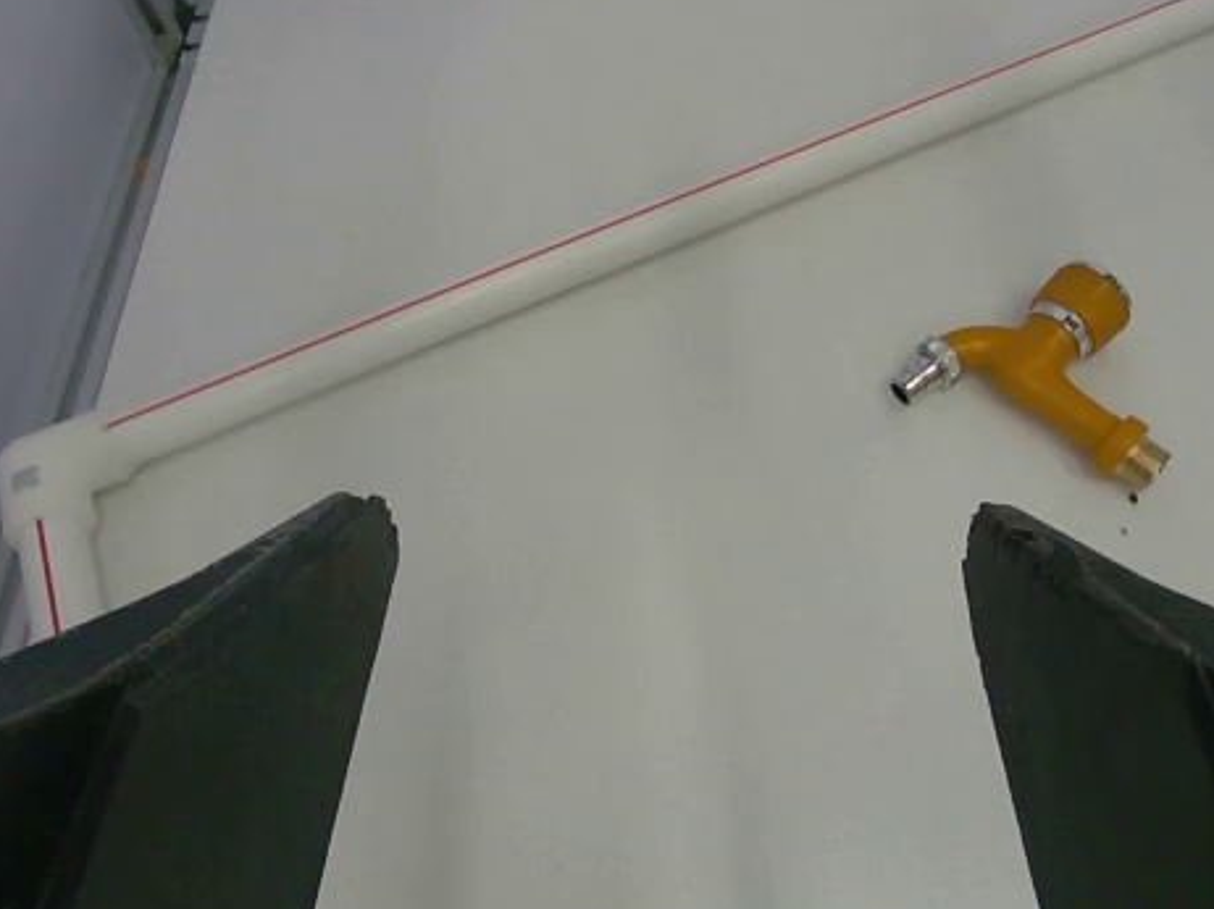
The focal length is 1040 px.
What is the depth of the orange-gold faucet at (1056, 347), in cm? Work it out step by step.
Physical size ≈ 7.0 cm
Edge pixels: (1033, 411), (1087, 265)
Size in the image = sqrt((1087 - 1033)^2 + (411 - 265)^2) = 156 px
Depth = focal length * physical size / size in the image = 1040 * 7.0 / 156 = 46.7 cm
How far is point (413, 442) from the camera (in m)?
0.462
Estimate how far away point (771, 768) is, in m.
0.376
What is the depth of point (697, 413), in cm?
46.2
